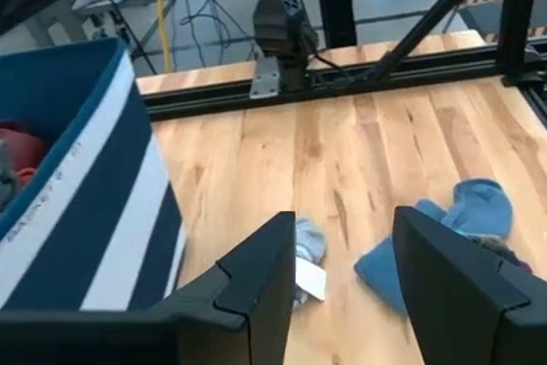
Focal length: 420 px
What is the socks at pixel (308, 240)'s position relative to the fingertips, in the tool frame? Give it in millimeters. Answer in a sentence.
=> That's 13 mm to the left, 199 mm down and 327 mm forward.
